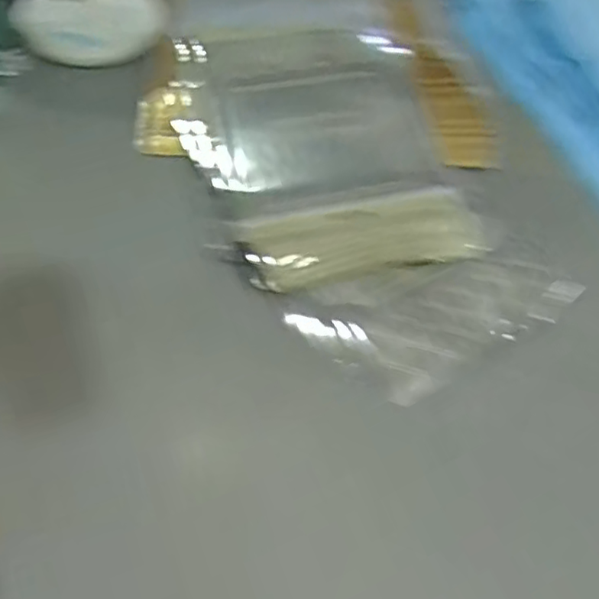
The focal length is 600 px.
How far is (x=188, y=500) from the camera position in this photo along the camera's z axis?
393 millimetres

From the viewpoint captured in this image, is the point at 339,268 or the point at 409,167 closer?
the point at 339,268

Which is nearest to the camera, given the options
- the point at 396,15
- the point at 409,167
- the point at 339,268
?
the point at 339,268

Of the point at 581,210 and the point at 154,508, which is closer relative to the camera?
the point at 154,508

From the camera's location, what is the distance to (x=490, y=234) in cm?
49.1

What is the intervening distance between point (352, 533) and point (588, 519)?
0.154 meters

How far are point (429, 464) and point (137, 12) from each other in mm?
511

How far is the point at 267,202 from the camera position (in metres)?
0.478

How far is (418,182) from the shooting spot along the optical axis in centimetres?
49.6

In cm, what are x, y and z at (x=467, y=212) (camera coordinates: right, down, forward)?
(13.7, -7.2, 49.7)

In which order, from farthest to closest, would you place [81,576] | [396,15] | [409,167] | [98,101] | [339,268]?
[396,15] > [98,101] > [409,167] > [339,268] > [81,576]

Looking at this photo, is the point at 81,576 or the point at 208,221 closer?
the point at 81,576

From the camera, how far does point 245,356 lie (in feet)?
1.420

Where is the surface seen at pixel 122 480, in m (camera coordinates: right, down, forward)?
(-0.115, 0.117, 0.390)

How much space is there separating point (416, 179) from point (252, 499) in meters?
0.280

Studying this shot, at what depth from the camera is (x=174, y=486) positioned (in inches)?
15.44

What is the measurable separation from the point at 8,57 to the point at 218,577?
0.499 m

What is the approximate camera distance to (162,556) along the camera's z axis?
385 millimetres

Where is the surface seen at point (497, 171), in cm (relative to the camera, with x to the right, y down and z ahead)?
(17.4, -11.3, 53.6)

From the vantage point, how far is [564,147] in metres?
0.551

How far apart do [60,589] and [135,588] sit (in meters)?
0.045

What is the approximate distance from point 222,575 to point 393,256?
0.832ft

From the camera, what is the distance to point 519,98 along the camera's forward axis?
1.890 ft
